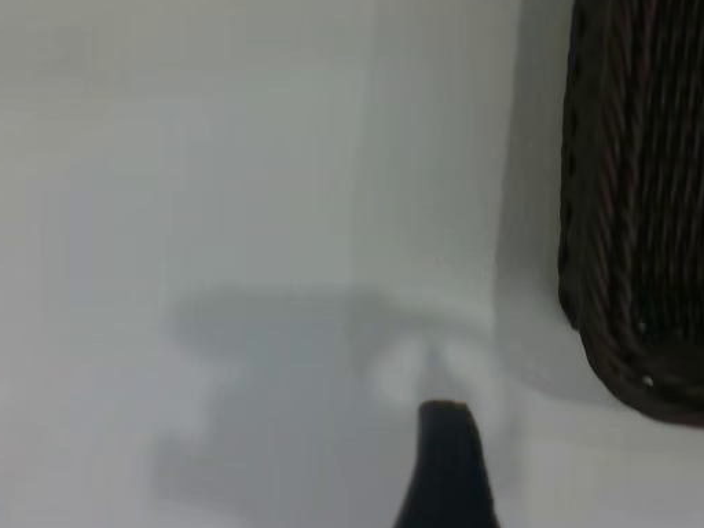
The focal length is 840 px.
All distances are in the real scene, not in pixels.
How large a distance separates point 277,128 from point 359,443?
0.150 metres

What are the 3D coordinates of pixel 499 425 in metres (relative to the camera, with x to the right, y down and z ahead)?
(0.067, 0.074, 0.384)

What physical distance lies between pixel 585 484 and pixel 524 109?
0.174m

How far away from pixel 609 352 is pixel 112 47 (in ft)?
0.847

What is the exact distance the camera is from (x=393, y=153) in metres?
0.392

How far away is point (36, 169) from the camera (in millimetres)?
384

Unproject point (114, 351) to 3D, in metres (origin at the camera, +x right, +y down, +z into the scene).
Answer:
(-0.107, 0.039, 0.379)

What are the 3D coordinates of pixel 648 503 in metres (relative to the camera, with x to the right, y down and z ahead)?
(0.133, 0.108, 0.383)

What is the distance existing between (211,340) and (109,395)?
51 millimetres

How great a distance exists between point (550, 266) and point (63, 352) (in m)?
0.225

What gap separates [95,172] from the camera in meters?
0.385

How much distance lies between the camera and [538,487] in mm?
382

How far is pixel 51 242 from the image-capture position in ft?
1.252

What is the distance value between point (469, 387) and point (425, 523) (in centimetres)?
29.8

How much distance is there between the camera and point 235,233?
38.6cm

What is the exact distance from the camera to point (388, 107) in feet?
1.290

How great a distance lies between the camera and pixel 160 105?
1.275 ft

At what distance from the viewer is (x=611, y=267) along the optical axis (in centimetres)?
28.4
